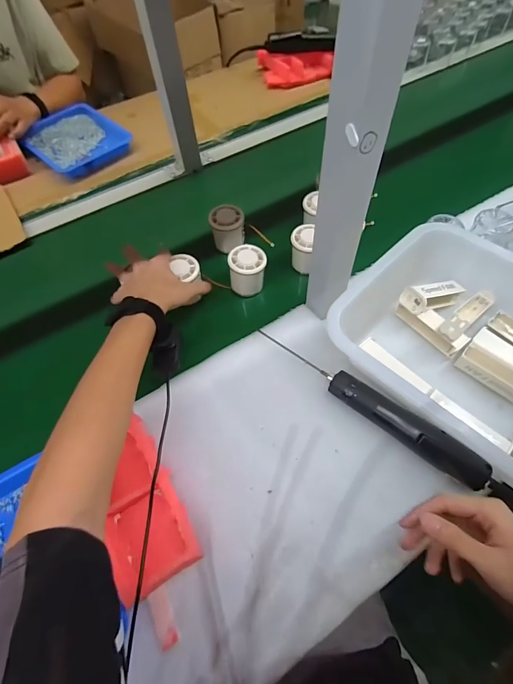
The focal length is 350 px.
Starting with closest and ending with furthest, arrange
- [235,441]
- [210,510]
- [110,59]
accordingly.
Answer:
[210,510] < [235,441] < [110,59]

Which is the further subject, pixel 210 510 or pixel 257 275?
pixel 257 275

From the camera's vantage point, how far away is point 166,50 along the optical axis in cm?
57.2

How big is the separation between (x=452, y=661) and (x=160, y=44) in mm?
1026

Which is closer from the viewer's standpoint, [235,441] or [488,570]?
[488,570]

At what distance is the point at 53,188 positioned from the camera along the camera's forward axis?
2.342 feet

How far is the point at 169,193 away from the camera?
71.7 centimetres

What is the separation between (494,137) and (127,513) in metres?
0.96

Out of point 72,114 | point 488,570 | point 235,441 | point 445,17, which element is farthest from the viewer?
point 445,17

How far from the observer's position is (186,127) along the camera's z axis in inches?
26.50

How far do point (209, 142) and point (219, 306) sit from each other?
0.42 meters

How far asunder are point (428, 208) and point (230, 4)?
2010mm

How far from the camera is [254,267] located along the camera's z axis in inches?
20.83

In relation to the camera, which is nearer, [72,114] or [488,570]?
[488,570]

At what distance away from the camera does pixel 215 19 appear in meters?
1.77

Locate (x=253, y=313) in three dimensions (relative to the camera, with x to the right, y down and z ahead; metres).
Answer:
(-0.005, -0.048, 0.607)

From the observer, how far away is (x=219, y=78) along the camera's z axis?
2.988 ft

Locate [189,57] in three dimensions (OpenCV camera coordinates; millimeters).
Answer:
(-323, -1366, 1772)

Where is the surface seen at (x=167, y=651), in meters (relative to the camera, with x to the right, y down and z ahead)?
(-0.083, 0.290, 0.321)

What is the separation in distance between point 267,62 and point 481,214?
0.67 m

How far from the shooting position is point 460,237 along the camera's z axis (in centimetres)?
48.0

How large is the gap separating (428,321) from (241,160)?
20.13 inches

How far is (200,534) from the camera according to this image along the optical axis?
1.257ft
